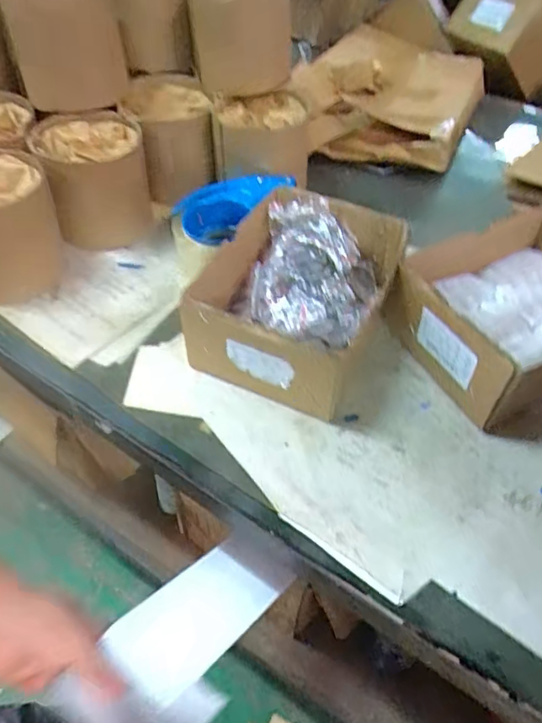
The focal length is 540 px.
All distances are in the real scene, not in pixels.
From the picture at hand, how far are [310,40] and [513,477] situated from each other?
92.6 centimetres

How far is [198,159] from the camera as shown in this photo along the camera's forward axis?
2.314ft

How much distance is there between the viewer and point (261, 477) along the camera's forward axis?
17.62 inches

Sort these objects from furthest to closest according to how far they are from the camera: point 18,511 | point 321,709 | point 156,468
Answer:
1. point 18,511
2. point 321,709
3. point 156,468

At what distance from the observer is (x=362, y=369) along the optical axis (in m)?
0.519

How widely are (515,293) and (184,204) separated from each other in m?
0.364

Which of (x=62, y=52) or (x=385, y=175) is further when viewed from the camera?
(x=385, y=175)

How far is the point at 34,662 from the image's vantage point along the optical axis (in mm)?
420

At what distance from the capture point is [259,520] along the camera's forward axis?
43.2 centimetres

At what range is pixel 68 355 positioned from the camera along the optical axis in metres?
0.529

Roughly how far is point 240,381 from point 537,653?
0.310 meters

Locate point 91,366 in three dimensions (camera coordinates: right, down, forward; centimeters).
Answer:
(-17.4, 0.4, 52.1)

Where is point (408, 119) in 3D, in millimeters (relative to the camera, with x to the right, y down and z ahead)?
(202, -355, 791)

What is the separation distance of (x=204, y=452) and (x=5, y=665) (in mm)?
216

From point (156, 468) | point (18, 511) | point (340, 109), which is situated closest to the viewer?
point (156, 468)

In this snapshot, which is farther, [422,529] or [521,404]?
[521,404]

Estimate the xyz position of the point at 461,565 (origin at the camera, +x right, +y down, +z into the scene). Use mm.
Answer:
(142, 152, 402)

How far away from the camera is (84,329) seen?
546mm

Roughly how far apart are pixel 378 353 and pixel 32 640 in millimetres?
381

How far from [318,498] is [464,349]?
178 millimetres

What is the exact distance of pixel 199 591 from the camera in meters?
0.527

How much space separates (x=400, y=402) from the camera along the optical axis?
1.646ft

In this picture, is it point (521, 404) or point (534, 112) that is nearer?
point (521, 404)
